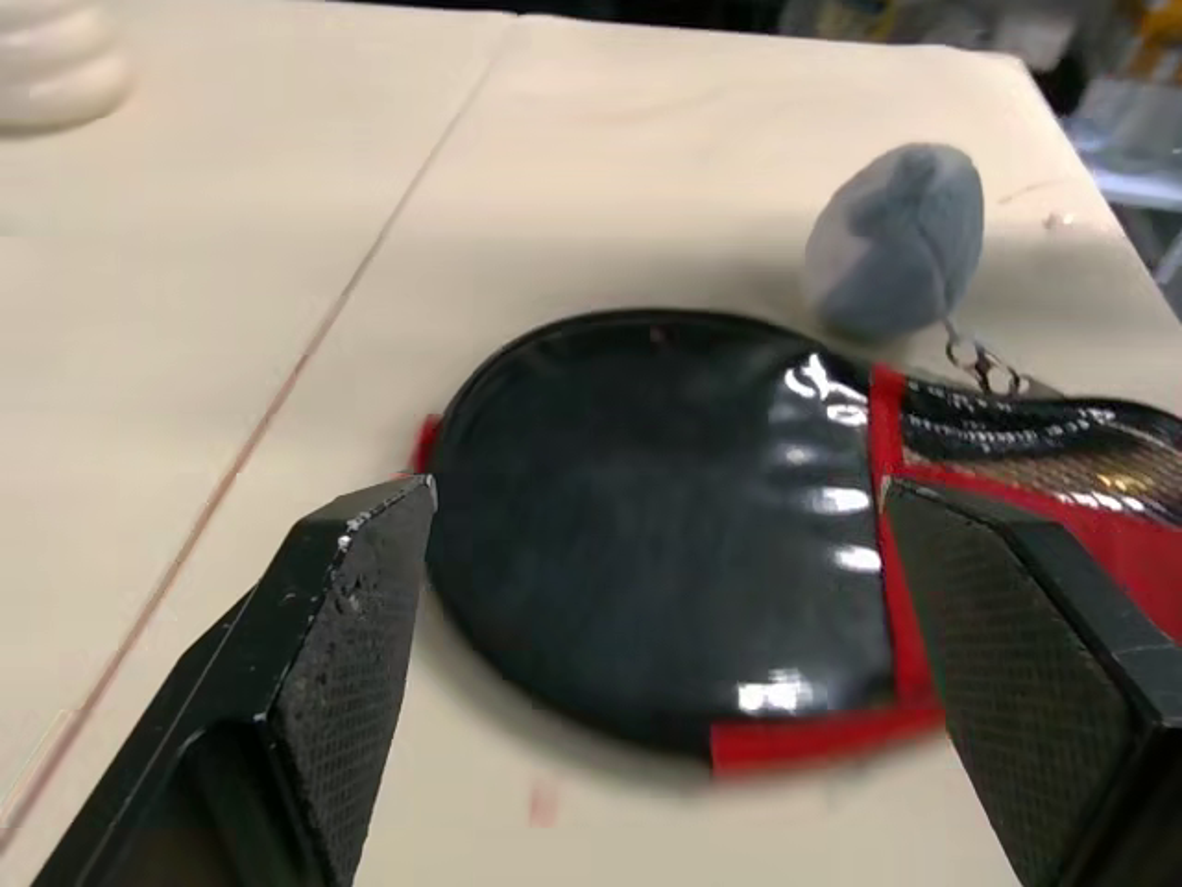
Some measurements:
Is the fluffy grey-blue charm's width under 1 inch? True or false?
False

